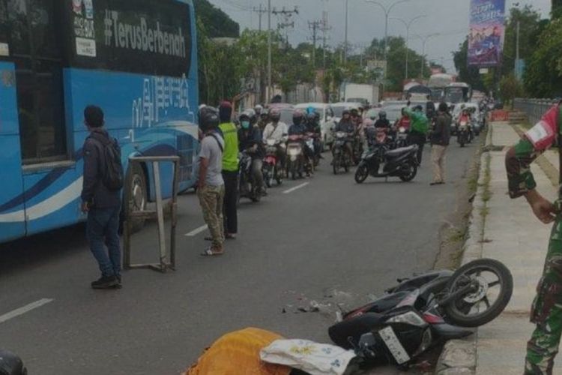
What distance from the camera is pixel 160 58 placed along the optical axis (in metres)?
11.0

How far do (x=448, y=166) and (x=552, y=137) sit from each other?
17.7 m

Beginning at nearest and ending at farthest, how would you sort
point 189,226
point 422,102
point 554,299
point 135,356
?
point 554,299 → point 135,356 → point 189,226 → point 422,102

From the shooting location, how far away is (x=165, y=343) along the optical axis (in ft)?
18.6

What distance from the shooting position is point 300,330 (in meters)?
6.01

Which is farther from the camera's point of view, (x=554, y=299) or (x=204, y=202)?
(x=204, y=202)

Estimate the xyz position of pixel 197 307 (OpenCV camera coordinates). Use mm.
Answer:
(-769, 1106, 6691)

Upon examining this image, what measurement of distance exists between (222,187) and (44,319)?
3.25 m

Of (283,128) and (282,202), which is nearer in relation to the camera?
(282,202)

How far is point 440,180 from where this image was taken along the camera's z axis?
54.1 ft

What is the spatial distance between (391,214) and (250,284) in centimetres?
525

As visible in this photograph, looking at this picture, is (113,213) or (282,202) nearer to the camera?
(113,213)

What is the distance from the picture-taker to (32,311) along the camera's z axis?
6547 millimetres

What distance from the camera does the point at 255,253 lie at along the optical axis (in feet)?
30.1

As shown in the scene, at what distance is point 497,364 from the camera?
484 centimetres

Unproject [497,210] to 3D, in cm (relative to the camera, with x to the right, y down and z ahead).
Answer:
(344, 36, 1156)

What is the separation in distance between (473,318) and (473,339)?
18cm

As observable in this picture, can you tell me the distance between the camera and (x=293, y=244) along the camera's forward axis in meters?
9.70

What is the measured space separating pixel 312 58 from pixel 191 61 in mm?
63677

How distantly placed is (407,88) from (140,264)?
174ft

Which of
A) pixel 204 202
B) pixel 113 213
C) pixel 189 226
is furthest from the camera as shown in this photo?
pixel 189 226

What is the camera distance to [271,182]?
16.5m

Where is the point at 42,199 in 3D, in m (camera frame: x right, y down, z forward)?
(-2.65, 0.13, 8.08)
